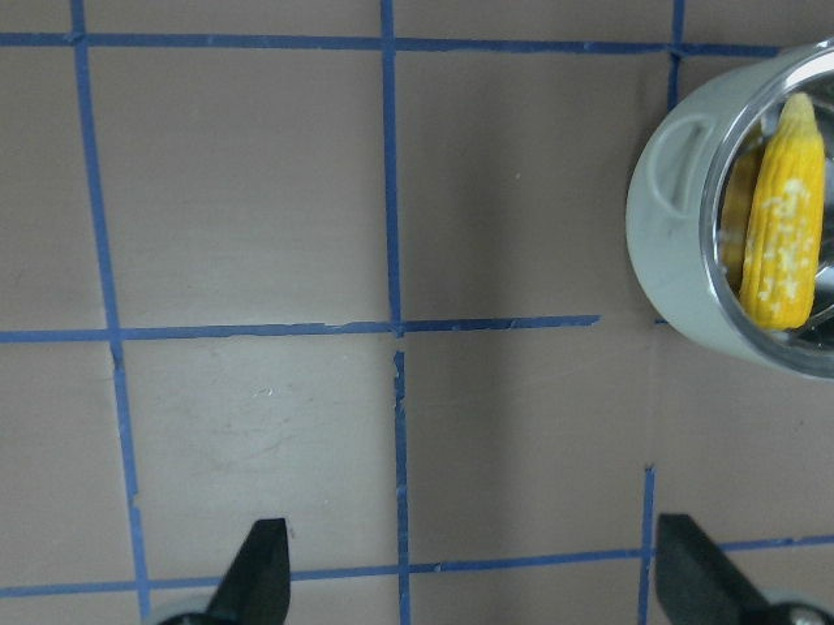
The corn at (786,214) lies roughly 41.8 cm from the fingertips.
